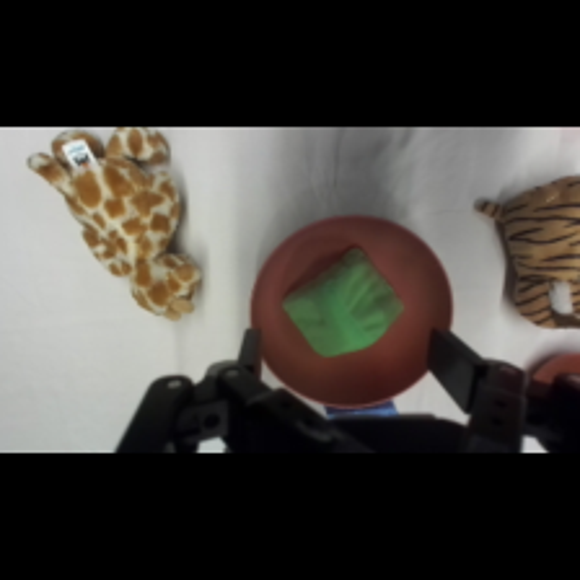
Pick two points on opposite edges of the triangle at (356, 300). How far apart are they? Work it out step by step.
Real size ≈ 8.7 cm
Edges: (307, 337), (384, 280)
Size in pixels = √((384 - 307)² + (337 - 280)²) = 96 px
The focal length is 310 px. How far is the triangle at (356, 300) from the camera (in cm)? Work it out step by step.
Distance from the camera = focal length · real size / size in pixels = 310 · 8.7 / 96 = 28.1 cm
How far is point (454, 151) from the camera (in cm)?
29.3
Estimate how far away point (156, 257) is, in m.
0.28
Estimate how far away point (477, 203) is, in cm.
30.2
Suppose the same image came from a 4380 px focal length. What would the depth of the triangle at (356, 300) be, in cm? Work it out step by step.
Distance from the camera = focal length · real size / size in pixels = 4380 · 8.7 / 96 = 396.9 cm
